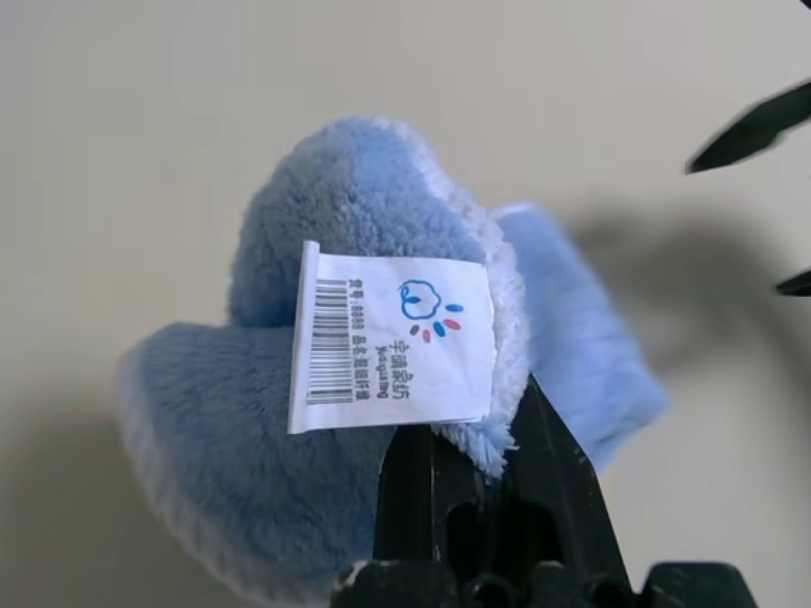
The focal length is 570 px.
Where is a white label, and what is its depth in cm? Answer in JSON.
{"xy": [391, 340], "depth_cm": 10.4}
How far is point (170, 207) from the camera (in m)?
0.240
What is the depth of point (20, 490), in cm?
18.1
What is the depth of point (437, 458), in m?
0.095
